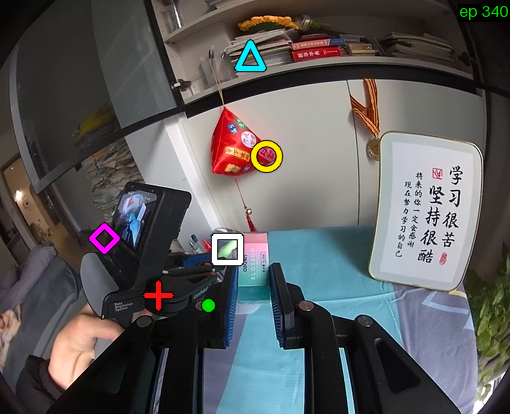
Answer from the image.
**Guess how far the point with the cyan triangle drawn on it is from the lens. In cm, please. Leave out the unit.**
42.2

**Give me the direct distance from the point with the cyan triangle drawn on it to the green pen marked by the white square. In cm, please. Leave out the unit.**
53.1

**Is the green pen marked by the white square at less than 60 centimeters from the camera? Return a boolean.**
true

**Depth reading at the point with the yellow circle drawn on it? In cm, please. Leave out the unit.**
51.8

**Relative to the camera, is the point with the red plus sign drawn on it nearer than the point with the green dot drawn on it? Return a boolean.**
false

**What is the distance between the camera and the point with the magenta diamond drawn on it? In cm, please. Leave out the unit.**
196.7

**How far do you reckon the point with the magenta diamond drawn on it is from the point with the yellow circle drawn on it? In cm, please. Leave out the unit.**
244.1

